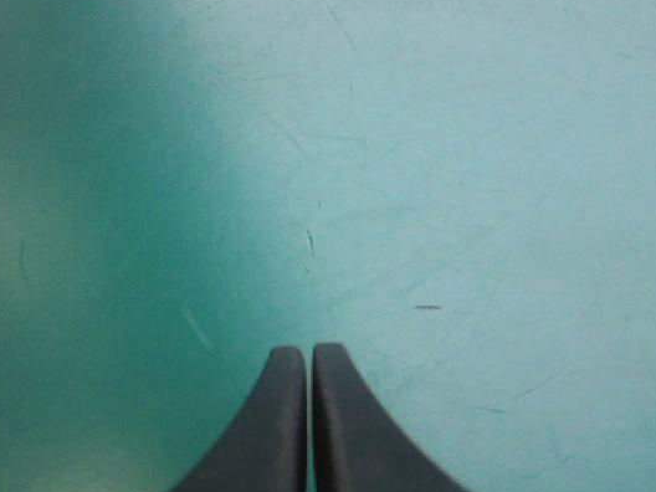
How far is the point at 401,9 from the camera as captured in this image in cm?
27.3

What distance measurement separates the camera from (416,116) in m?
0.26

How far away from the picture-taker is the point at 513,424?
21.5 cm

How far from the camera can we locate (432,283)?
0.23 m

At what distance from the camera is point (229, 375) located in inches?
8.82

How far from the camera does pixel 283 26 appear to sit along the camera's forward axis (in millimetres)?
273

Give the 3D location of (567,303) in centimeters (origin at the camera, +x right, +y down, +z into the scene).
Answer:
(8.6, 2.1, 22.7)

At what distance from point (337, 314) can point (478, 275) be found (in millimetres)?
55

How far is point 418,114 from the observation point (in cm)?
25.5

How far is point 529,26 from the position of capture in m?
0.27

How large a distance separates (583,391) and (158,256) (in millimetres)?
162

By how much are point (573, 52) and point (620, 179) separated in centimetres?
5.9

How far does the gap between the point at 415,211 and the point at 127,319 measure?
11.8 centimetres

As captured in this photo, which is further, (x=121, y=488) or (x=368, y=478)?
(x=121, y=488)

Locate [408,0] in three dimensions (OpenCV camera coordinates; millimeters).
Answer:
(36, -110, 274)

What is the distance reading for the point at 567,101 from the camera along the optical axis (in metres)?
0.25

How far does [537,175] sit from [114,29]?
196 mm

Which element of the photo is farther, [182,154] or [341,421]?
[182,154]

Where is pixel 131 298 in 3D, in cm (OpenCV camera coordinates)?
(-7.6, 2.0, 23.5)

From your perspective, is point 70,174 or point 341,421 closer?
point 341,421

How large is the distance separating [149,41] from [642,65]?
0.21m
